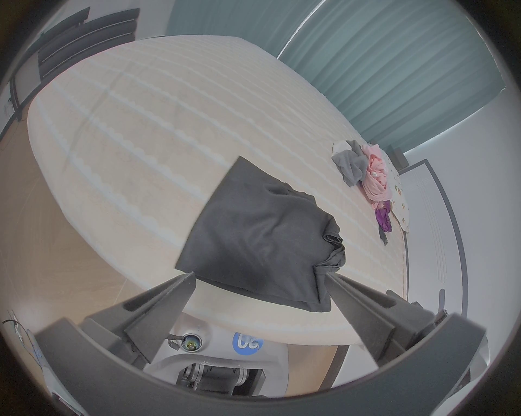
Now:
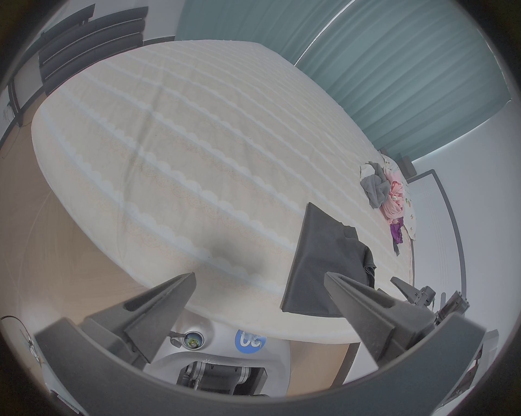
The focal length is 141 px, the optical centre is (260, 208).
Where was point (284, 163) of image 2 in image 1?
[218, 121]
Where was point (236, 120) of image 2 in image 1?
[177, 90]
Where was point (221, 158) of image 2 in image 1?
[149, 117]
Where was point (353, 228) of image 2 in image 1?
[311, 196]
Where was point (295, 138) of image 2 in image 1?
[242, 105]
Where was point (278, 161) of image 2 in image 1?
[210, 120]
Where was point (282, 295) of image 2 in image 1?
[180, 251]
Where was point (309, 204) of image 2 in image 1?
[239, 158]
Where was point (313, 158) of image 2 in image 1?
[261, 122]
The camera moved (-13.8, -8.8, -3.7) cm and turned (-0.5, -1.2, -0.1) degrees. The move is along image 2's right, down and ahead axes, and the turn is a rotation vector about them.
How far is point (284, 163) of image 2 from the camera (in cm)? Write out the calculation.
Match in image 1: (218, 121)
Lens distortion: too large to triangulate
Estimated depth: about 30.3 cm
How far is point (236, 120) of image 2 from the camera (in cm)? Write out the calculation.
Match in image 1: (177, 90)
Lens distortion: too large to triangulate
Estimated depth: about 27.9 cm
